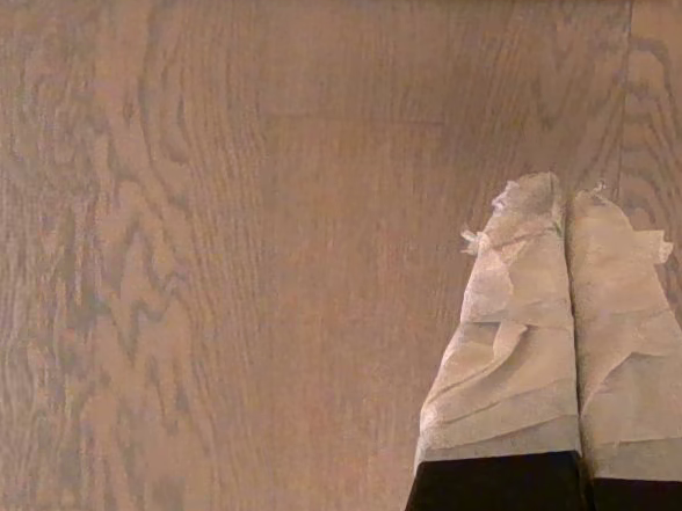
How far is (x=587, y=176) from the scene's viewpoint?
52.0 cm

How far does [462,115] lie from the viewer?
53.5 centimetres

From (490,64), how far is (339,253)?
0.577ft

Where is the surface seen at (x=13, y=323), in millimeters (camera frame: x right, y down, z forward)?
(-244, 51, 631)

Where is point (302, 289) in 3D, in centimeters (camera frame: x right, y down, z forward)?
(-2.6, 2.5, 57.8)

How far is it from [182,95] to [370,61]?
14.0 cm

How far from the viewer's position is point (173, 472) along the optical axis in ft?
2.030

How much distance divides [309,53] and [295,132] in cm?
5.7

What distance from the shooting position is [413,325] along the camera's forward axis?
0.564 metres

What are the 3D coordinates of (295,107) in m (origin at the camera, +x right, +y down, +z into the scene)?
(-0.031, -0.108, 0.561)

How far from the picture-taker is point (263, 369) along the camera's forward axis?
592mm

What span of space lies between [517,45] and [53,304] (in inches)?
15.66

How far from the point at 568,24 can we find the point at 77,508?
526 millimetres

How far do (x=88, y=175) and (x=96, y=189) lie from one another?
0.012m

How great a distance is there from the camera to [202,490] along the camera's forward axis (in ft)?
2.021

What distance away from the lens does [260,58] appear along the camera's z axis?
1.842 ft

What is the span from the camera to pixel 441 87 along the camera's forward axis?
0.536 m

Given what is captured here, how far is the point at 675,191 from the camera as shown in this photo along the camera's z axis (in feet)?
1.671
